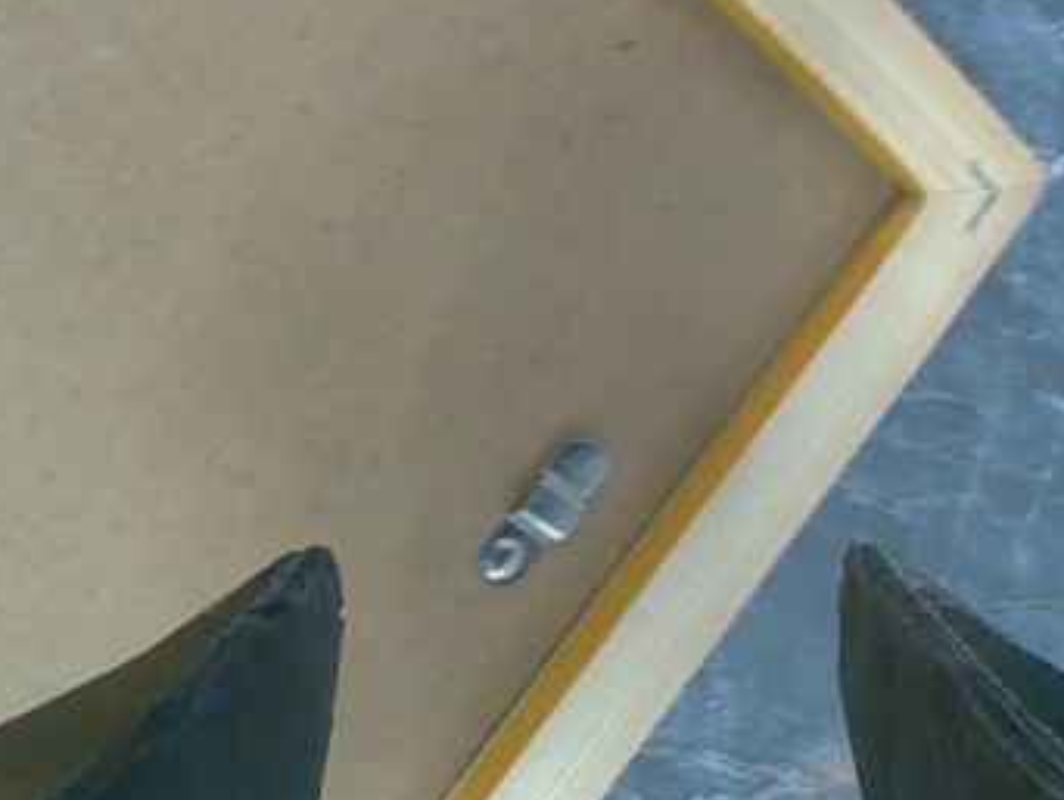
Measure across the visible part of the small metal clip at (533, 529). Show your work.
Physical size ≈ 2.4 cm
Endpoints: (493, 580), (600, 447)
Size in the image = √((600 − 493)² + (580 − 447)²) = 171 px
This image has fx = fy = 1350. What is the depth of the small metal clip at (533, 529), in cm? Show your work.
Depth = focal length × physical size / size in the image = 1350 × 2.4 / 171 = 18.9 cm
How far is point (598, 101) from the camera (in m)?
0.180
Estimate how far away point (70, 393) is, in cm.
16.3
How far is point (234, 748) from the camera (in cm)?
10.6
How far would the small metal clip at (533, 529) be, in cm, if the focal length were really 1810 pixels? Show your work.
Depth = focal length × physical size / size in the image = 1810 × 2.4 / 171 = 25.4 cm
